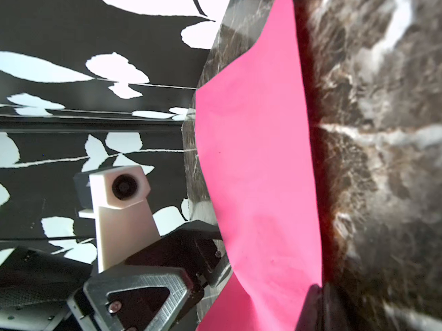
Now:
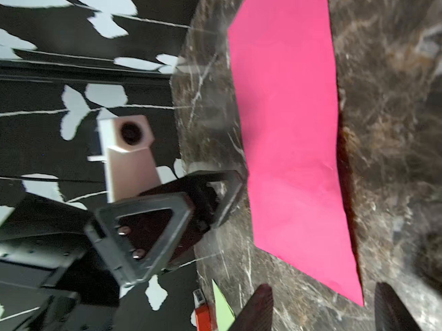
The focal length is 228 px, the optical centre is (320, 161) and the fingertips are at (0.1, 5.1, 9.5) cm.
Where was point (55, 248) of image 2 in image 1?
[38, 311]
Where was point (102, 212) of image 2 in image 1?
[90, 287]
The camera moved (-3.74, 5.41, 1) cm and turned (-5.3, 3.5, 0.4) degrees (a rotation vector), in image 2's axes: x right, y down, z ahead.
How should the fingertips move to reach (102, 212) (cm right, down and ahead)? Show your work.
In image 1: (90, 287)
Lens distortion: small, but non-square pixels can throw off triangulation
Depth ~ 17.5 cm
Right of the camera ~ -16.7 cm
Down from the camera ~ 3.6 cm
Offset = (right, down, depth) - fingertips = (-16.7, 3.6, 17.5) - (0.1, 5.1, 9.5) = (-16.8, -1.5, 8.0) cm
Would closing now pinch that exact spot? no
